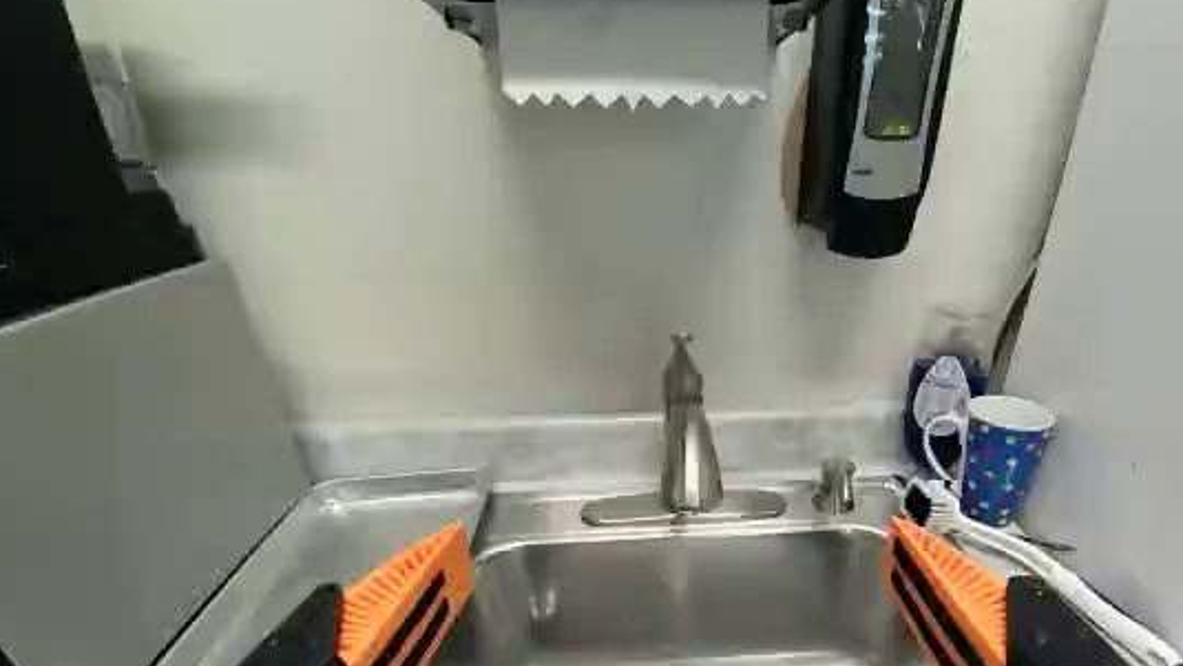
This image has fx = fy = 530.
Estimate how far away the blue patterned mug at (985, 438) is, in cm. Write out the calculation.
Real size ≈ 12.9 cm
Edges: (960, 495), (1005, 396)
Size in pixels = √((1005 − 960)² + (495 − 396)²) = 109 px
Depth = focal length × real size / size in pixels = 530 × 12.9 / 109 = 62.7 cm
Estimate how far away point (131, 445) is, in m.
0.442
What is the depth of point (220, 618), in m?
0.500
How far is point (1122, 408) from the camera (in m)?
0.513
